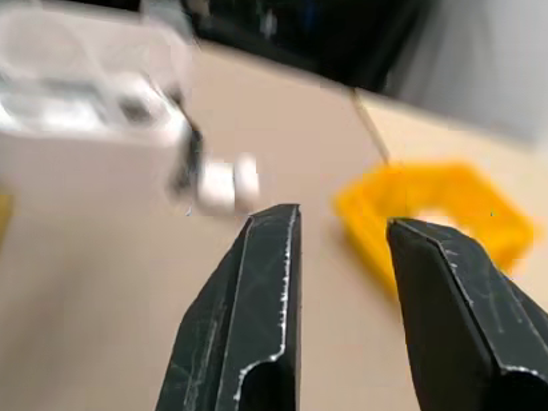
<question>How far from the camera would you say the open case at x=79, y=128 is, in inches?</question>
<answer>5.5 inches</answer>
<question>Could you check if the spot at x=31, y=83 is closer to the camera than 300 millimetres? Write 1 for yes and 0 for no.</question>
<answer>1</answer>
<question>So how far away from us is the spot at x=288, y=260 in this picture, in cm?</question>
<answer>7.2 centimetres</answer>
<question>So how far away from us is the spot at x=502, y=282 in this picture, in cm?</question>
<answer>6.8 centimetres</answer>
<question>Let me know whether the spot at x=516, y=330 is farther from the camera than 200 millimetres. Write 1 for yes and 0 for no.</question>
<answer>0</answer>
